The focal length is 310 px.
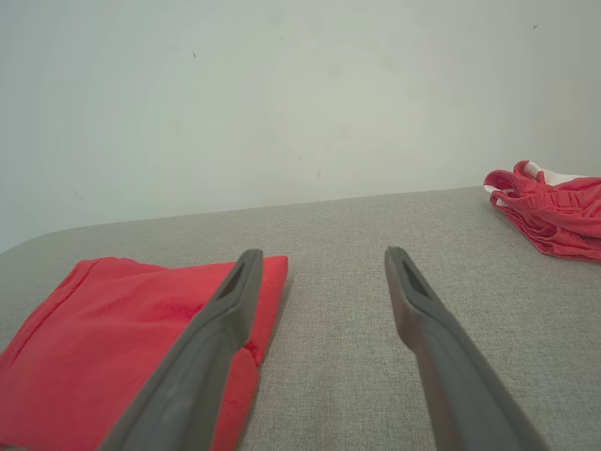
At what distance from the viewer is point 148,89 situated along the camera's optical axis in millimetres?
647

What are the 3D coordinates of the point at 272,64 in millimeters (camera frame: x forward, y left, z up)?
(580, 49, 289)

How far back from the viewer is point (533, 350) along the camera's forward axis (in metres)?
0.178

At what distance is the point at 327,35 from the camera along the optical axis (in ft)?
1.775

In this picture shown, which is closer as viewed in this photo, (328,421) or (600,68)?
(328,421)

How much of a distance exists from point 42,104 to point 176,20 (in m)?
0.359

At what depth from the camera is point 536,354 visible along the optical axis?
0.574 feet

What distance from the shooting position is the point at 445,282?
24.7 cm

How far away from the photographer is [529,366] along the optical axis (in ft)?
0.555

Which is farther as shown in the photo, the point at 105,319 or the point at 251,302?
the point at 105,319

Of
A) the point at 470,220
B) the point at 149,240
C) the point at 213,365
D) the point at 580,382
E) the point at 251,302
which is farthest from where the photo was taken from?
the point at 149,240

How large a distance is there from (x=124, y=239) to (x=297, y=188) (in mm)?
331

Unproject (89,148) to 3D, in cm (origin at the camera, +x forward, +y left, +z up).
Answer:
(72.3, 45.4, 16.6)

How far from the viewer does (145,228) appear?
0.491 meters

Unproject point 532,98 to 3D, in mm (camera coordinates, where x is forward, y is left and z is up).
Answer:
(500, -401, 222)

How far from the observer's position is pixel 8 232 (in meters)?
0.876

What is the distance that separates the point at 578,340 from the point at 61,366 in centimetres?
34.5

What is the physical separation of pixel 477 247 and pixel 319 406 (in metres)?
0.210

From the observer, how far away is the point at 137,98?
0.659m

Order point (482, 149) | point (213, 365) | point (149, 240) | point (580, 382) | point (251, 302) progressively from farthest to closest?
1. point (482, 149)
2. point (149, 240)
3. point (580, 382)
4. point (251, 302)
5. point (213, 365)

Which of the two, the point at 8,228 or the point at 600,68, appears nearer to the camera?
the point at 600,68

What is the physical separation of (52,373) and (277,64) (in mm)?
549

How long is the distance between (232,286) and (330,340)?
0.150 metres
